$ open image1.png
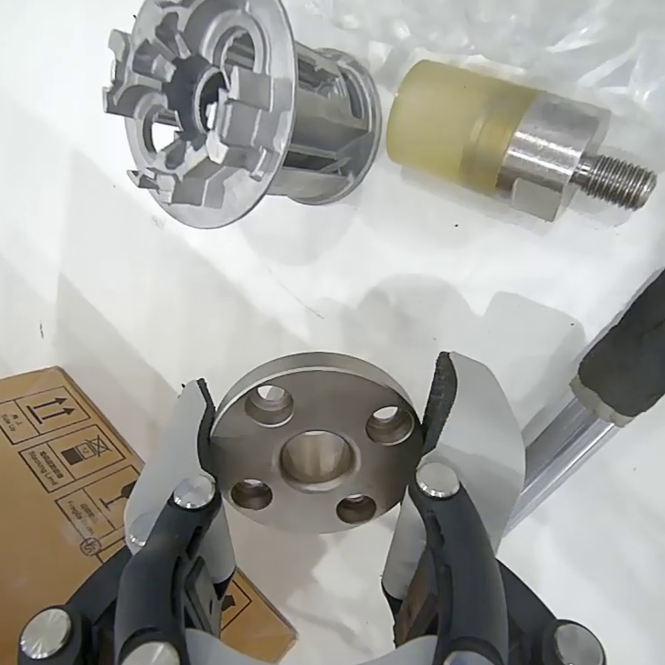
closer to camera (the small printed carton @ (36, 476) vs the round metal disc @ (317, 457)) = the round metal disc
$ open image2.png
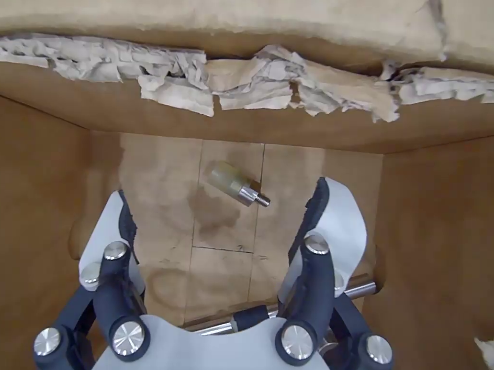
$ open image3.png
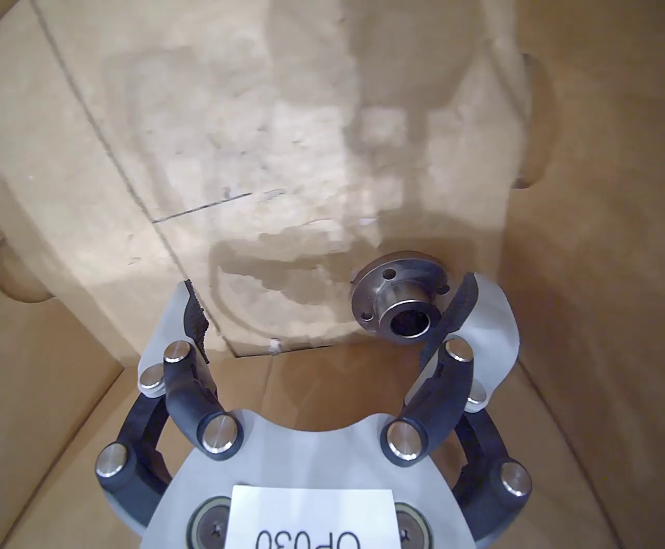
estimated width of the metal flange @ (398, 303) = 4.2 cm
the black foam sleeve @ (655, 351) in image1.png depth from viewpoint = 9.3 cm
